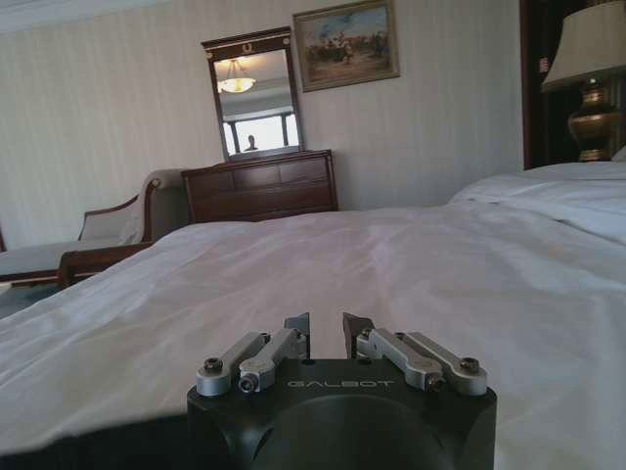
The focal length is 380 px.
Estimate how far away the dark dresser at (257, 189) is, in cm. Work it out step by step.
True span ≈ 112.2 cm
Edges: (188, 198), (334, 179)
Span in pixels = √((334 - 188)² + (198 - 179)²) = 147 px
Distance = focal length · true span / span in pixels = 380 · 112.2 / 147 = 290.0 cm
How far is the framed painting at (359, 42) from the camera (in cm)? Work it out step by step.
True span ≈ 77.1 cm
Edges: (298, 52), (394, 37)
Span in pixels = √((394 - 298)² + (52 - 37)²) = 97 px
Distance = focal length · true span / span in pixels = 380 · 77.1 / 97 = 302.0 cm
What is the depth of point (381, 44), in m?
3.018
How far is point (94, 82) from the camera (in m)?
3.274
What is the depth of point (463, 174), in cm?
316.6
